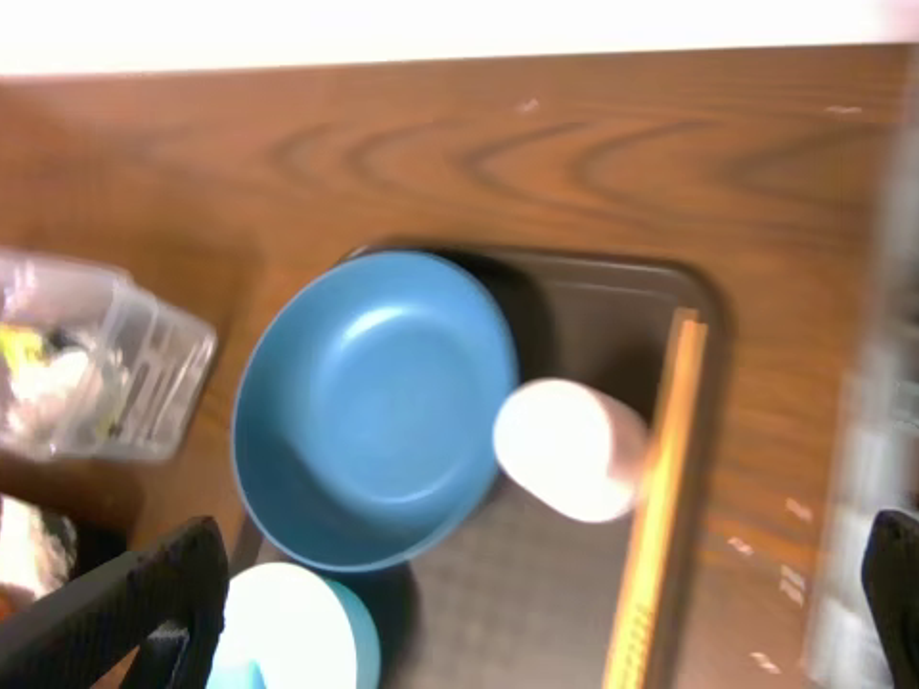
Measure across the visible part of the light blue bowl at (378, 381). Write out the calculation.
True size ≈ 20.6 cm
Opposite edges: (337, 572), (405, 253)
Apparent size = sqrt((405 - 337)^2 + (572 - 253)^2) = 326 px
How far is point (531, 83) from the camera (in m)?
0.490
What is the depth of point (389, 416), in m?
0.431
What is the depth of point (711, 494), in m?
0.356
